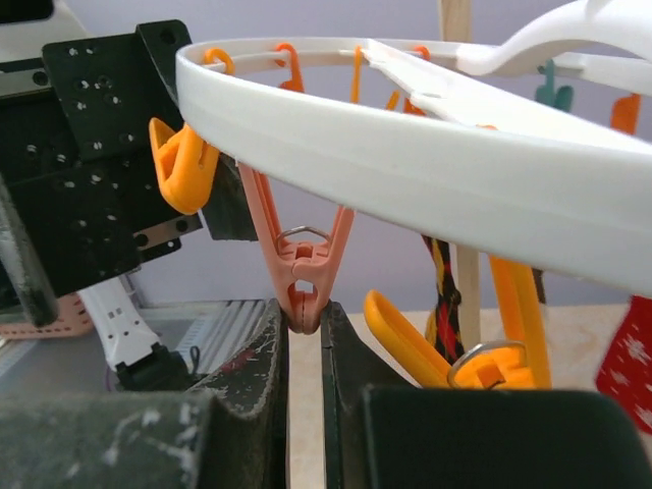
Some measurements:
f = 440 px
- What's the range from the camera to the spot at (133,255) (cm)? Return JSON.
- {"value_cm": 19.7}
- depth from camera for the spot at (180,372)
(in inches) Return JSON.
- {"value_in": 23.1}
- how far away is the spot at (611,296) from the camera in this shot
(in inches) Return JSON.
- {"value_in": 28.6}
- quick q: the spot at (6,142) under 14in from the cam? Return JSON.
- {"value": true}
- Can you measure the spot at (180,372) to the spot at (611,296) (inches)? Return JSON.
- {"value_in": 27.1}
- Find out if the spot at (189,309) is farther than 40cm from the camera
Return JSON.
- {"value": true}
